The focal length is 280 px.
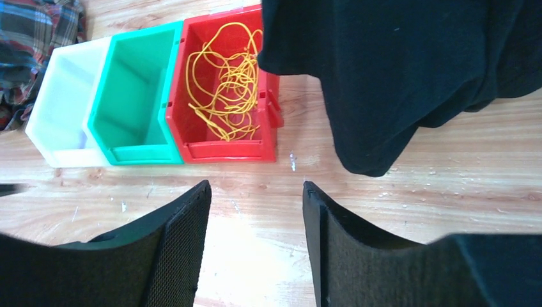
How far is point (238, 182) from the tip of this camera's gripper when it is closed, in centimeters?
20.2

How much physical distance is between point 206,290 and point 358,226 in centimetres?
29.0

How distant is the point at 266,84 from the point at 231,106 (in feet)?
0.284

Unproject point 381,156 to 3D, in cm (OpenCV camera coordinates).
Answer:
(7.2, 0.3, 17.4)

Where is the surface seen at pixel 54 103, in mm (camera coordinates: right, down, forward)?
(-330, -74, 418)

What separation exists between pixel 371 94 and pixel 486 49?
0.053 metres

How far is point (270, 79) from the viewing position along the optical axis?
0.990ft

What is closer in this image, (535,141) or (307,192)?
(307,192)

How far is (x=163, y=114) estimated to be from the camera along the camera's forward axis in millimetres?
316

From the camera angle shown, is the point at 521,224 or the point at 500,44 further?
the point at 521,224

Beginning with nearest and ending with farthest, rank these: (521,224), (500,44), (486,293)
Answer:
(486,293) → (500,44) → (521,224)

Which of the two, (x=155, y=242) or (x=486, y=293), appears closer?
(x=486, y=293)

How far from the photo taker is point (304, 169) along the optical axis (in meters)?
0.326

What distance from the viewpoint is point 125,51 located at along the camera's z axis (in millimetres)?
398

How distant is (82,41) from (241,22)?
0.386 metres

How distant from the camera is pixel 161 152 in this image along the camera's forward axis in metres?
0.347

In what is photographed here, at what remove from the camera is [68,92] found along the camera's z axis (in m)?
0.439

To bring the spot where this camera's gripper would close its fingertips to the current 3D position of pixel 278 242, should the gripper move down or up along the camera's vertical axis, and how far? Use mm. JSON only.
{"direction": "down", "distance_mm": 83}

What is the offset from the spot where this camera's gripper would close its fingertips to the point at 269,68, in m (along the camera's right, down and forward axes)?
(0.007, -0.072, 0.024)

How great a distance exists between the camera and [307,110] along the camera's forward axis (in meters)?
0.348

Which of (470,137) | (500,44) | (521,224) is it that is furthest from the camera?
(470,137)

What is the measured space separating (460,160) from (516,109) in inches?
2.97

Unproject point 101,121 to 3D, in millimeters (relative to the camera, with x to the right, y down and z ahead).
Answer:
(-220, -40, 360)

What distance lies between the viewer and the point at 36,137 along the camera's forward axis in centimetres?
39.4

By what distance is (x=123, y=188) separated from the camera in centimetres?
40.4

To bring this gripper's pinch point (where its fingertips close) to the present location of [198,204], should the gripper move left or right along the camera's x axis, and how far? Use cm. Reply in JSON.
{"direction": "left", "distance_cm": 2.4}

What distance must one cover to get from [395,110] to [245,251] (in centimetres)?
24.8
